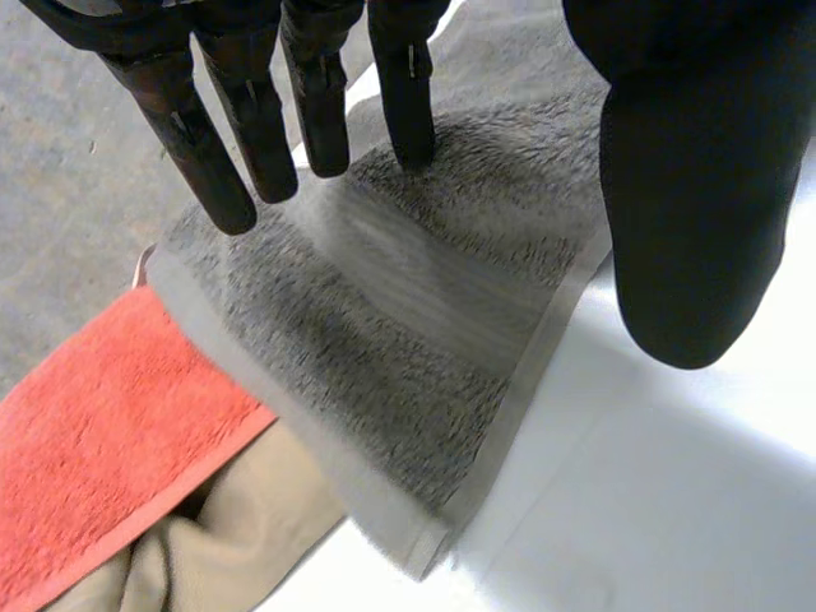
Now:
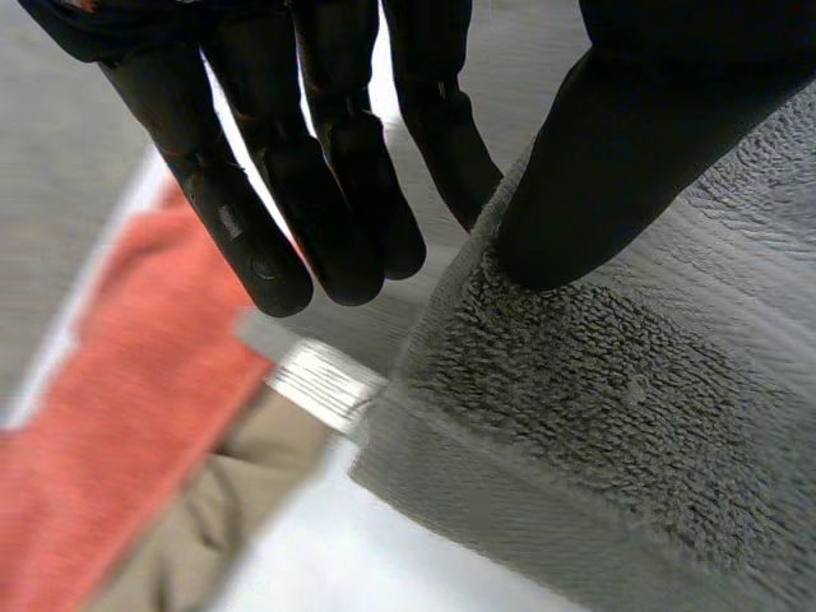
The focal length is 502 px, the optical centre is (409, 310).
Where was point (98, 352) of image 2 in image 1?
[83, 345]
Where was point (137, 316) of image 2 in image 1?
[141, 312]
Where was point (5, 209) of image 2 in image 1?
[114, 204]
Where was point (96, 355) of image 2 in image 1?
[79, 348]
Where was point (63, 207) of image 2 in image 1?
[167, 212]
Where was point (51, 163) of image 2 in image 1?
[168, 169]
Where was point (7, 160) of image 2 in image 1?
[129, 158]
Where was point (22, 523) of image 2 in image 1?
out of view
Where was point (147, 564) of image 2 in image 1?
out of view
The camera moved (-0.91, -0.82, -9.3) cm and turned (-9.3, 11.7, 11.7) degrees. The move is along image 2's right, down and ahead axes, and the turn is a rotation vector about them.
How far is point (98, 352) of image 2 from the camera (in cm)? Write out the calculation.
Match in image 1: (83, 345)
Lens distortion: small
Corrected for the turn = (83, 345) rotated by (9.3, -11.7, -11.7) degrees = (-74, 351)
Disparity in x = -74 - 98 = -172 px
Pixels from centre = -74 - 409 = -483 px
Depth = (focal length * move right - pixels from centre * move ahead) / disparity = (502 * (-0.91) - (-483) * (-9.3)) / (-172) = (-456.82 - 4491.9) / (-172) = -4948.72 / (-172) = 28.8 cm
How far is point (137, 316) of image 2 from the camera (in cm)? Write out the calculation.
Match in image 1: (141, 312)
Lens distortion: small
Corrected for the turn = (141, 312) rotated by (9.3, -11.7, -11.7) degrees = (-12, 299)
Disparity in x = -12 - 137 = -149 px
Pixels from centre = -12 - 409 = -421 px
Depth = (focal length * move right - pixels from centre * move ahead) / disparity = (502 * (-0.91) - (-421) * (-9.3)) / (-149) = (-456.82 - 3915.3) / (-149) = -4372.12 / (-149) = 29.3 cm
